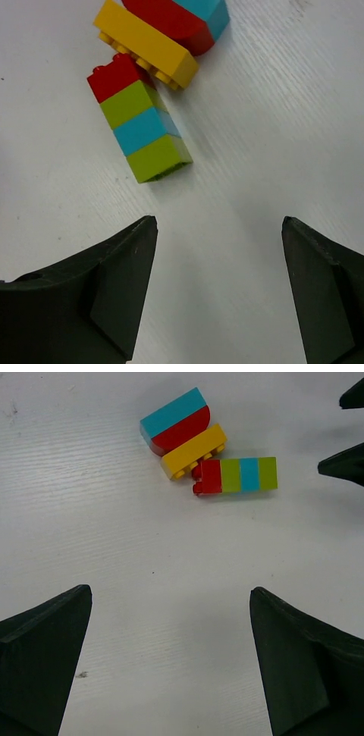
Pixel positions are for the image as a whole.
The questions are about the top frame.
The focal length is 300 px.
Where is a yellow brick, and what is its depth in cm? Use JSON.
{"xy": [146, 45], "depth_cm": 18.1}
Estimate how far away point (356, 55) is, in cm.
19.1
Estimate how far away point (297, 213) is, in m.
0.202
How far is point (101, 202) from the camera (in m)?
0.224
